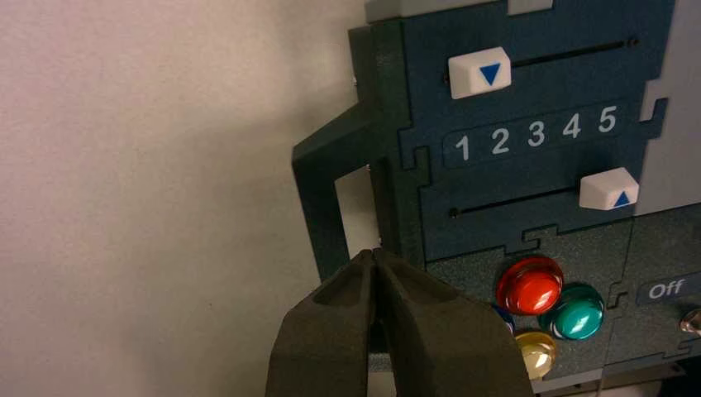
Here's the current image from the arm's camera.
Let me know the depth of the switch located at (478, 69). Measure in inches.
4.4 in from the camera.
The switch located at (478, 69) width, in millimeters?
Looks like 19 mm.
